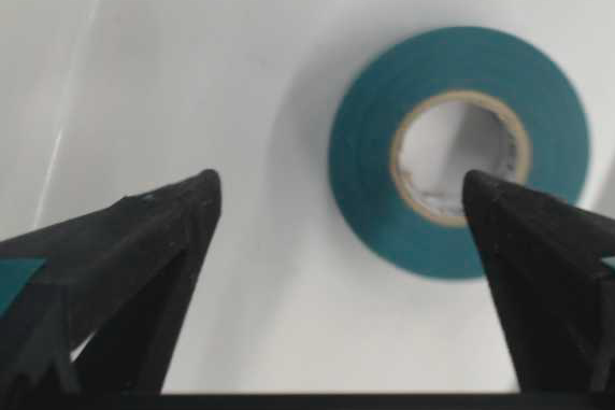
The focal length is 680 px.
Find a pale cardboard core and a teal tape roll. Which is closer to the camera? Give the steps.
Pale cardboard core: pixel (457, 132), depth: about 19.7 cm
Teal tape roll: pixel (484, 61), depth: about 17.6 cm
Depths: 17.6 < 19.7
Closer to the camera: teal tape roll
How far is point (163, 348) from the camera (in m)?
0.130
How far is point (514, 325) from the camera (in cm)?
13.4
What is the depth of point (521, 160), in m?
0.182
